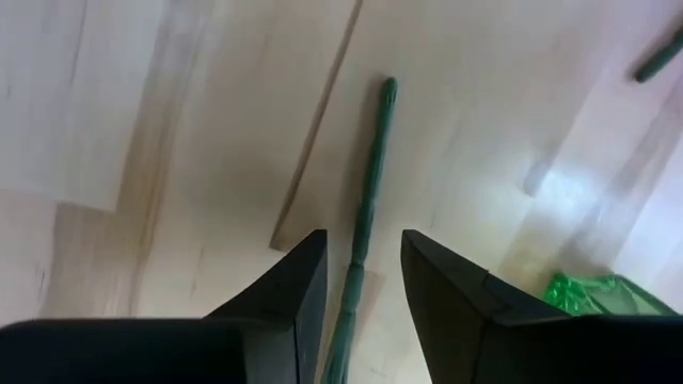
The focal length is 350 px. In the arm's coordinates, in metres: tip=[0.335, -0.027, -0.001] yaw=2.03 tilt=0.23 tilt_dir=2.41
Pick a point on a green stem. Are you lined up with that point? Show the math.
Green stem: at (364, 213)
Spot straight below the gripper: (366, 239)
Gap right in the image: about -0.001 m
Gap up in the image: about 0.009 m
Image right, in the arm's axes = (cos(yaw), sin(yaw)) = (cos(2.03), sin(2.03)) = (-0.443, 0.896)
Image up, in the arm's axes = (-sin(yaw), cos(yaw)) = (-0.896, -0.443)
Move = gap right * image right + gap up * image up = -0.001 * (-0.443, 0.896) + 0.009 * (-0.896, -0.443) = (-0.008, -0.005) m
New position = tip + move = (0.335, -0.027) + (-0.008, -0.005) = (0.327, -0.032) m
Length of the move = sqrt((-0.008)^2 + (-0.005)^2) = 0.009 m
Lined up (within 0.02 m)? 0.009 < 0.02, so yes
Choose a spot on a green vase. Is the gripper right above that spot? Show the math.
Green vase: at (592, 293)
Spot straight below the gripper: (366, 239)
Gap right in the image: about 0.094 m
Gap up in the image: about -0.030 m
Image right, in the arm's axes = (cos(yaw), sin(yaw)) = (cos(2.03), sin(2.03)) = (-0.443, 0.896)
Image up, in the arm's axes = (-sin(yaw), cos(yaw)) = (-0.896, -0.443)
Move = gap right * image right + gap up * image up = 0.094 * (-0.443, 0.896) + (-0.030) * (-0.896, -0.443) = (-0.015, 0.098) m
New position = tip + move = (0.335, -0.027) + (-0.015, 0.098) = (0.320, 0.071) m
Length of the move = sqrt((-0.015)^2 + 0.098^2) = 0.099 m
Lined up (within 0.02 m)? 0.099 >= 0.02, so no
